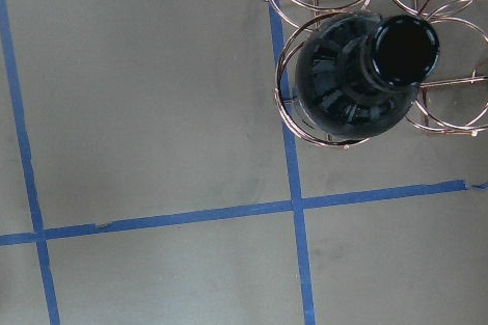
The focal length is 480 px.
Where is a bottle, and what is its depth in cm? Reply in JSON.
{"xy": [363, 64], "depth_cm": 18.7}
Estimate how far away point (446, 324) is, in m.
0.453
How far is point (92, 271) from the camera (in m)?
0.456
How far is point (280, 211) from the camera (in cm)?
44.4
